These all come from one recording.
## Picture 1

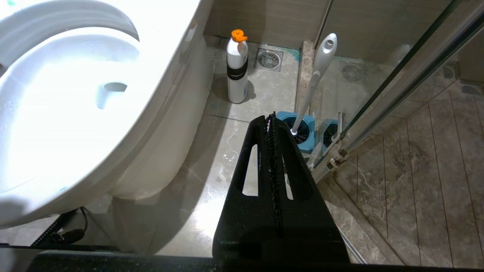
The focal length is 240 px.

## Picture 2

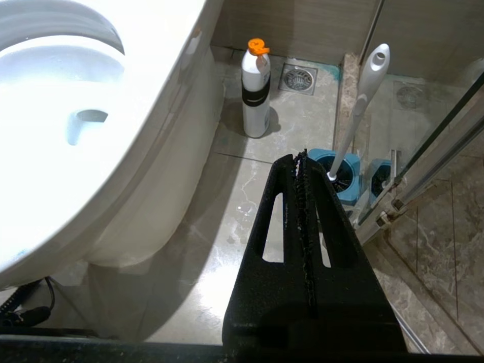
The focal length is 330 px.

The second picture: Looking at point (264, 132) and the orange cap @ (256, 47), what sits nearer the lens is the orange cap @ (256, 47).
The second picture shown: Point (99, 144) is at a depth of 14.5 inches.
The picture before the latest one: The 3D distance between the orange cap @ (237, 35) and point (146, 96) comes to 13.2 inches.
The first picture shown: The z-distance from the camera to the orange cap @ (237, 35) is 23.9 inches.
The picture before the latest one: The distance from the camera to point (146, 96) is 14.4 inches.
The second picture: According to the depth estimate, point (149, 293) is 27.1 inches from the camera.
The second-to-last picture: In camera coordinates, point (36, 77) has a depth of 19.4 inches.
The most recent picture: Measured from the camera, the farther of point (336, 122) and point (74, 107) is point (336, 122).
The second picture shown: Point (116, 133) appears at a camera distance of 14.7 inches.
